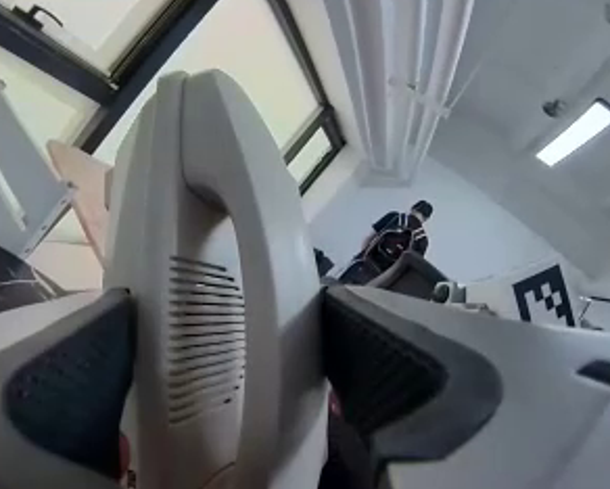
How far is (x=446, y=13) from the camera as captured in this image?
980 millimetres

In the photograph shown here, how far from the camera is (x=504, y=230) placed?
364.4 centimetres

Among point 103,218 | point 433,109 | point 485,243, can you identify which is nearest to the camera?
point 103,218

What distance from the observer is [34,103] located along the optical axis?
2.482ft

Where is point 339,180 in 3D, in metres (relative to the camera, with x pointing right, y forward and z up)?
(0.368, 3.290, 0.643)

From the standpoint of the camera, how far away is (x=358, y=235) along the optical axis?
386.5cm

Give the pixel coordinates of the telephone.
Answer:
(218,314)

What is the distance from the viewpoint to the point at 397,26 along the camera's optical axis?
1217 millimetres

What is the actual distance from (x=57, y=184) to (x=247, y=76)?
1380mm

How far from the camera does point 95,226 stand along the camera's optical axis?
0.596 m

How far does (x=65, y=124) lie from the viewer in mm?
918

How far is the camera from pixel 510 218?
3638mm

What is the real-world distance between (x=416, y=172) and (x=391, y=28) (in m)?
2.293

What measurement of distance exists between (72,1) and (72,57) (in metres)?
0.198

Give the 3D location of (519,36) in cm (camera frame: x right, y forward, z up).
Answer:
(194.0, 215.2, 156.4)

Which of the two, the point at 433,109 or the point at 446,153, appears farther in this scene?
the point at 446,153

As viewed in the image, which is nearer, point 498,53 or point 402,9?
point 402,9

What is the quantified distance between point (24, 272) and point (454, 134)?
4.335m
